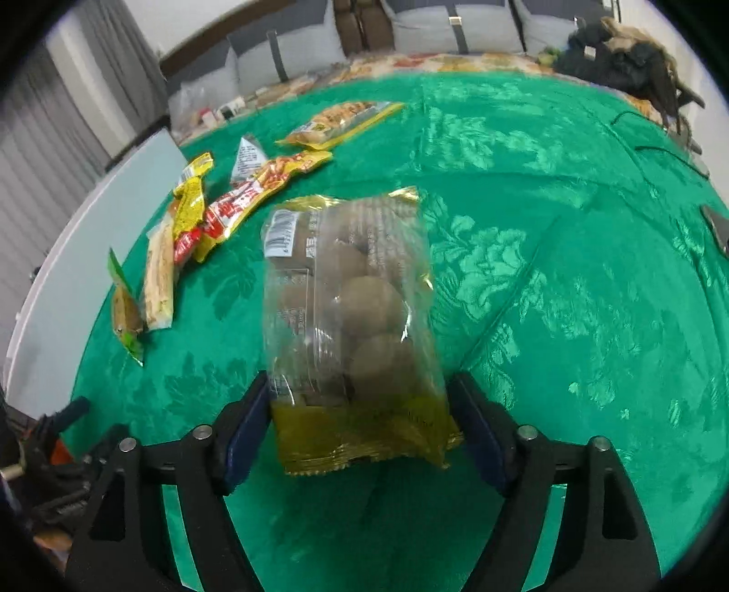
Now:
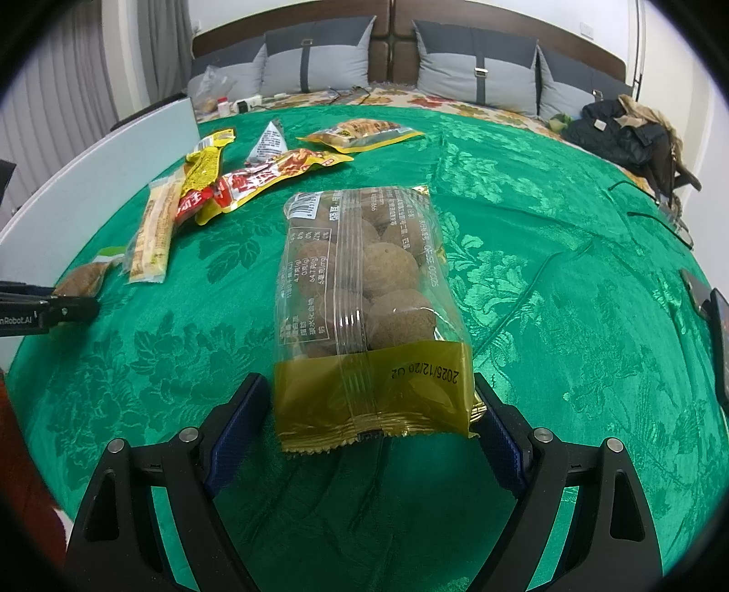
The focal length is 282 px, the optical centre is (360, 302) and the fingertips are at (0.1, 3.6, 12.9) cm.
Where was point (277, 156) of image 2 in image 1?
[257, 172]
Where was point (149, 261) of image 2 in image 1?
[157, 309]
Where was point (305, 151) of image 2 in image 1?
[281, 159]
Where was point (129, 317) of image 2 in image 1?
[157, 363]
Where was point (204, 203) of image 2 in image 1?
[196, 242]
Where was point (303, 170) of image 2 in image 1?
[284, 179]
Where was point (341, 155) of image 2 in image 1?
[319, 152]
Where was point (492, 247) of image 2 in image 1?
[485, 224]
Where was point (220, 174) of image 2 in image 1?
[206, 206]
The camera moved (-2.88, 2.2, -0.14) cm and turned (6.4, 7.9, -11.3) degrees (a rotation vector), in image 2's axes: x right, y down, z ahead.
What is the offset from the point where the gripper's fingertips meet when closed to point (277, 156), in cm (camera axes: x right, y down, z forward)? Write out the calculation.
Match in image 1: (257, 172)
Lens distortion: noticeable, but triangulation still works here
Without the rotation = (257, 172) rotated by (-6.4, -7.9, 11.3) degrees = (242, 181)
Shift in x = 242 - 277 = -35 px
Pixels from centre = 242 - 360 = -118 px
Depth = (focal length × move right - pixels from centre × move ahead) / shift = (282 × (-2.88) - (-118) × (-0.14)) / (-35) = (-812.16 - 16.52) / (-35) = -828.68 / (-35) = 23.7 cm
Right of the camera ≈ -8.0 cm
Down from the camera ≈ -14.0 cm
Offset = (right, down, depth) - fingertips = (-8.0, -14.0, 23.7) - (0.1, 3.6, 12.9) = (-8.1, -17.6, 10.8) cm
Is that point where the fingertips would close? no
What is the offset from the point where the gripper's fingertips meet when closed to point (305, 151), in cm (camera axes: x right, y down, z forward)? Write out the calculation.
Match in image 1: (281, 159)
Lens distortion: noticeable, but triangulation still works here
Without the rotation = (281, 159) rotated by (-6.4, -7.9, 11.3) degrees = (270, 175)
Shift in x = 270 - 305 = -35 px
Pixels from centre = 270 - 360 = -90 px
Depth = (focal length × move right - pixels from centre × move ahead) / shift = (282 × (-2.88) - (-90) × (-0.14)) / (-35) = (-812.16 - 12.6) / (-35) = -824.76 / (-35) = 23.6 cm
Right of the camera ≈ -5.2 cm
Down from the camera ≈ -14.3 cm
Offset = (right, down, depth) - fingertips = (-5.2, -14.3, 23.6) - (0.1, 3.6, 12.9) = (-5.3, -17.9, 10.7) cm
Is that point where the fingertips would close? no
